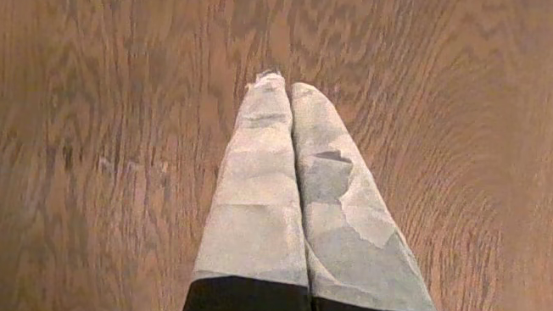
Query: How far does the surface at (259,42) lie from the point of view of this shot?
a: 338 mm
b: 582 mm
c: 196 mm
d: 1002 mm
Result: b: 582 mm
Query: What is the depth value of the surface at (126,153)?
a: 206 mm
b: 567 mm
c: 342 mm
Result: b: 567 mm
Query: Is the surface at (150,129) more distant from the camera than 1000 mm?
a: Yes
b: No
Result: b: No
